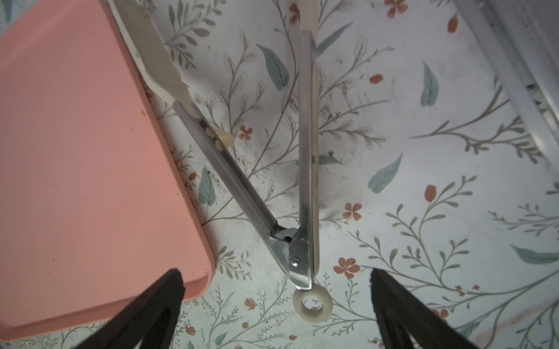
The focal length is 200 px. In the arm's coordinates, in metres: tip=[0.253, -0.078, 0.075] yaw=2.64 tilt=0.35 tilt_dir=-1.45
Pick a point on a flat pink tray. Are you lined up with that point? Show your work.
Flat pink tray: pixel (76, 166)
Where the gripper would land: (284, 251)
Gap right in the image: about -0.219 m
Gap up in the image: about 0.034 m
Image right, in the arm's axes = (cos(yaw), sin(yaw)) = (cos(2.64), sin(2.64)) = (-0.877, 0.481)
Image up, in the arm's axes = (-sin(yaw), cos(yaw)) = (-0.481, -0.877)
Move = gap right * image right + gap up * image up = -0.219 * (-0.877, 0.481) + 0.034 * (-0.481, -0.877) = (0.176, -0.135) m
Goal = tip + move = (0.253, -0.078) + (0.176, -0.135) = (0.429, -0.213) m
Distance to move = sqrt(0.176^2 + (-0.135)^2) = 0.222 m
Lined up (within 0.02 m)? 0.222 >= 0.02, so no
